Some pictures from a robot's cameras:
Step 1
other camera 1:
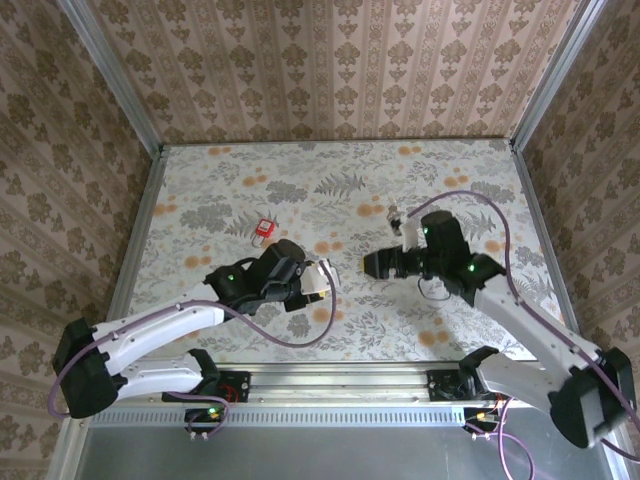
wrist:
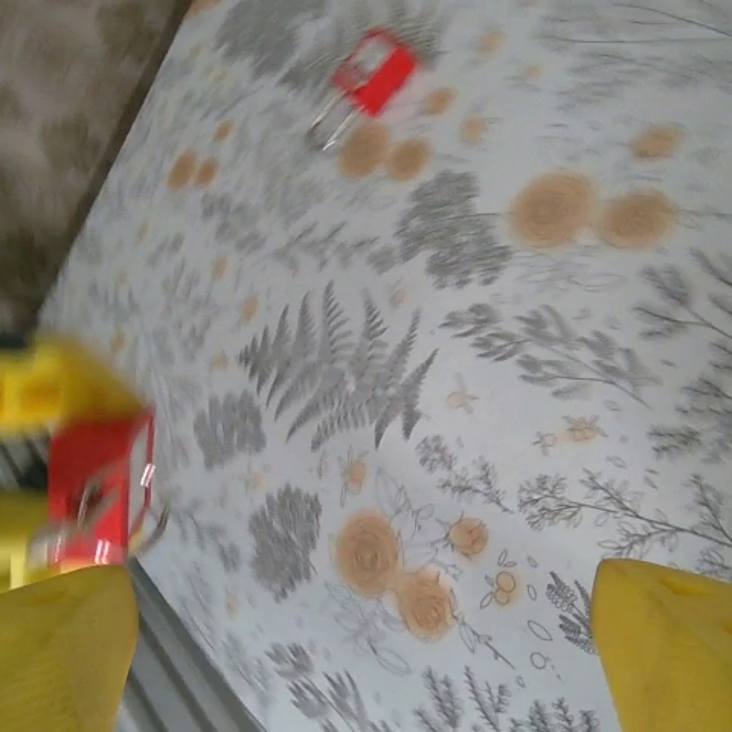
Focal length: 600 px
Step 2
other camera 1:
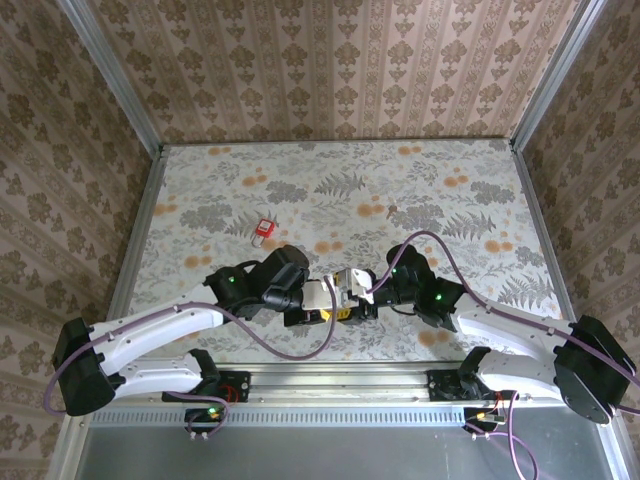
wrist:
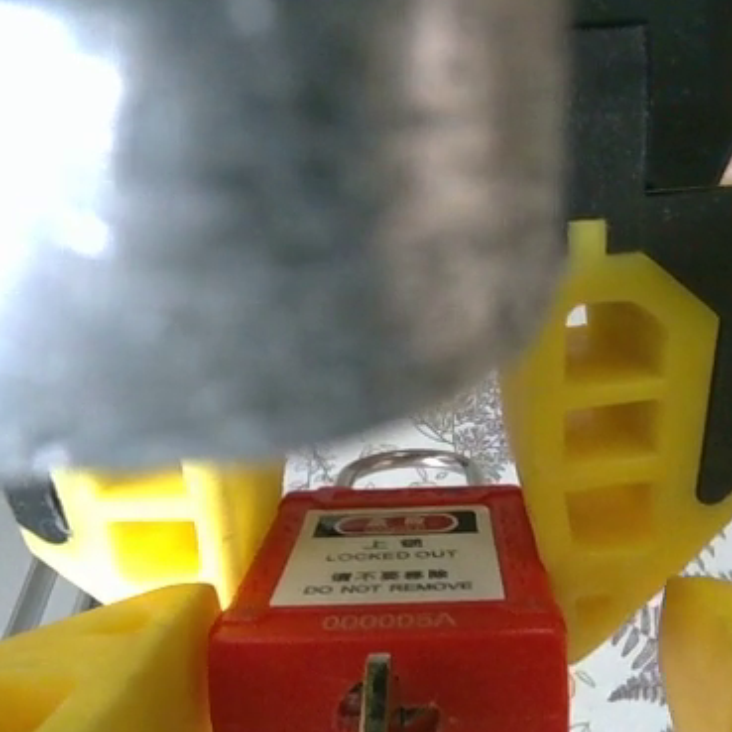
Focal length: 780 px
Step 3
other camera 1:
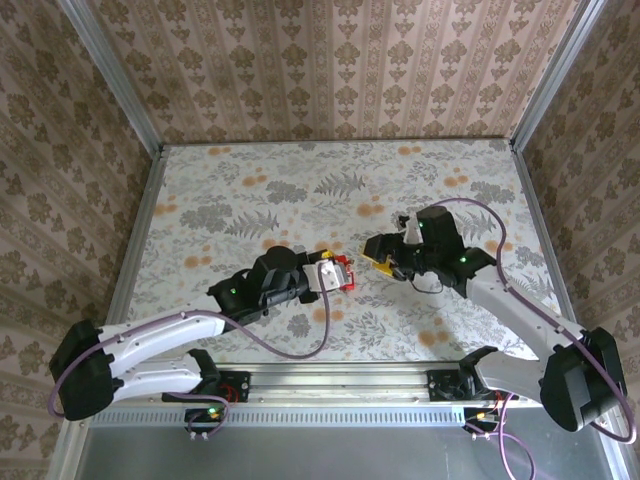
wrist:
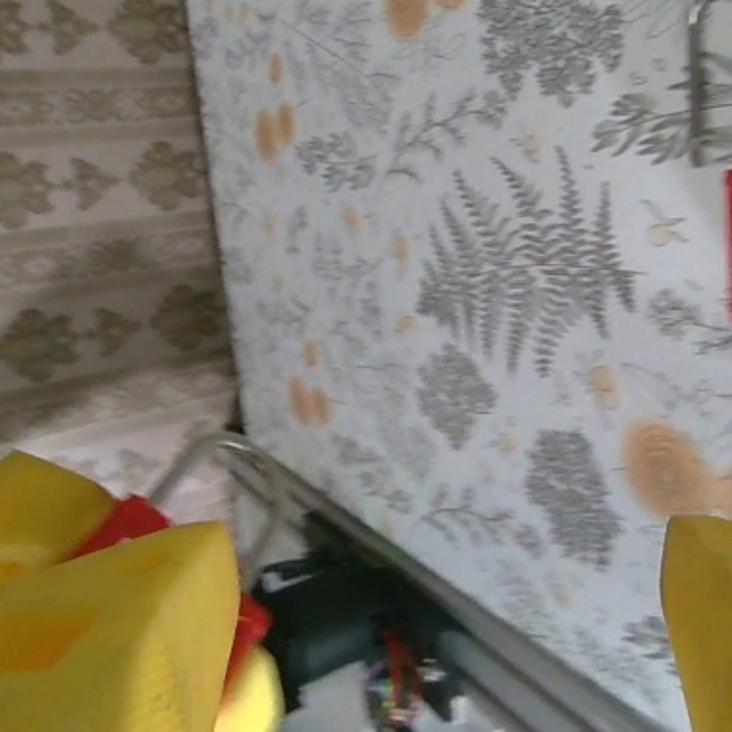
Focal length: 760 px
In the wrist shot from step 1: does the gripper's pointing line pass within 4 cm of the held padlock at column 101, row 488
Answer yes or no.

no

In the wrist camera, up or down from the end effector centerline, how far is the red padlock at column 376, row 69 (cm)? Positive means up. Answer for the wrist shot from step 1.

+8.3

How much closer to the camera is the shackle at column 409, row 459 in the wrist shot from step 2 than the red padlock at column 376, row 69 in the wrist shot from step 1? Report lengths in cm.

7.3

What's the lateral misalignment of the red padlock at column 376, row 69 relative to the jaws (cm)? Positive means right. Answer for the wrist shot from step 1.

+1.4

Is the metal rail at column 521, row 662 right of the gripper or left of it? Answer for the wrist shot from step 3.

right

